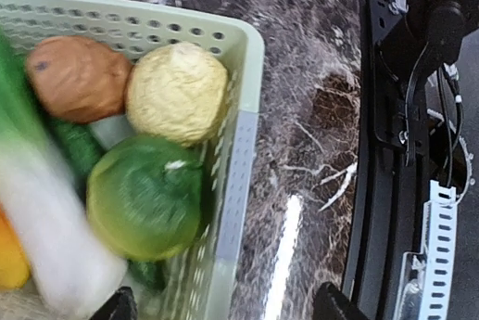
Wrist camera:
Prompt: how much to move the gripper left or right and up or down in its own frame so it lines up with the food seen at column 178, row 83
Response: 2.6 centimetres left, 4.0 centimetres up.

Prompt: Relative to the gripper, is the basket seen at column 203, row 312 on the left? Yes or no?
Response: Yes.

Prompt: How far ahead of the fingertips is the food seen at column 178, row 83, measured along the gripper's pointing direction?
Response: 11.3 centimetres.

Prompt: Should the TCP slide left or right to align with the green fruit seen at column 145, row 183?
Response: Left.

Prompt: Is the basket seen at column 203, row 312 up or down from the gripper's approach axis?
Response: Down.

